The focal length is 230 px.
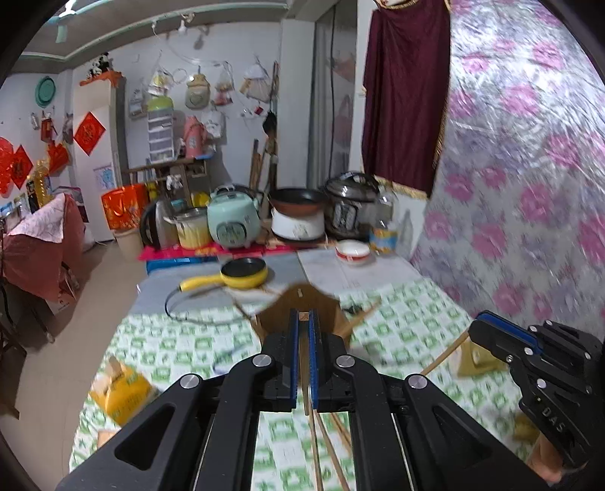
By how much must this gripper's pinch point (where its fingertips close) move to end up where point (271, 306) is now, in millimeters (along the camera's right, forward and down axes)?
(-51, 227, 42)

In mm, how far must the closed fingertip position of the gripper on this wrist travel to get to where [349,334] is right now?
252

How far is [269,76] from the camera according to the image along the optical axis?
1757mm

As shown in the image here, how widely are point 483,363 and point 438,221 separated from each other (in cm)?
50.4

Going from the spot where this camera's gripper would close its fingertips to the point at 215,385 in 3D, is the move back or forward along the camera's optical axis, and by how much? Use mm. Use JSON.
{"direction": "back", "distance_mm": 60}

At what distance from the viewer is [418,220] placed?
85.0cm

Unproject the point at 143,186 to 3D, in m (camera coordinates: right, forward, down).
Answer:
(-1.329, 1.537, -0.590)

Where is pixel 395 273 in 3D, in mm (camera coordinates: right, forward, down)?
(317, 763, 55)

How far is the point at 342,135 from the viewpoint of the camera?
7.232ft

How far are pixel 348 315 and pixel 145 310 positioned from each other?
0.591 m

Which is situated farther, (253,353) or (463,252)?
(463,252)

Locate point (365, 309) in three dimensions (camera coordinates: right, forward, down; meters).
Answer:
(0.164, 0.593, 0.138)

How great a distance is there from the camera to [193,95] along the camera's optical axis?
165.2cm

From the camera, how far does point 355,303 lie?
592mm

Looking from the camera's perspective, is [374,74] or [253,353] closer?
[253,353]

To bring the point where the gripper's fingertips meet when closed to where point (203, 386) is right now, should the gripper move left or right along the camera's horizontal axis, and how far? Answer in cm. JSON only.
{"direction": "left", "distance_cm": 3.4}

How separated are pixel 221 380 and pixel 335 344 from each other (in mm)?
49

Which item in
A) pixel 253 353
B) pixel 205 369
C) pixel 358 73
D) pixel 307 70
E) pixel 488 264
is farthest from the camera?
pixel 307 70

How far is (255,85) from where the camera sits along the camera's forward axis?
1791mm

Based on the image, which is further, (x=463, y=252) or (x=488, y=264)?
(x=463, y=252)

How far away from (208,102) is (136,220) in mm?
1312

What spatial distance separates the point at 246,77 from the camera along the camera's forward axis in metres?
1.729

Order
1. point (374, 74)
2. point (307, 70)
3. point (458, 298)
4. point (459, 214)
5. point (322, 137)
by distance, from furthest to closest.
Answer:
point (322, 137)
point (307, 70)
point (374, 74)
point (458, 298)
point (459, 214)

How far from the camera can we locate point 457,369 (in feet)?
1.205

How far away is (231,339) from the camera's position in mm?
494

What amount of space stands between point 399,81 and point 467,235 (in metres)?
0.708

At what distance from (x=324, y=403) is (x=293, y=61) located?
96.52 inches
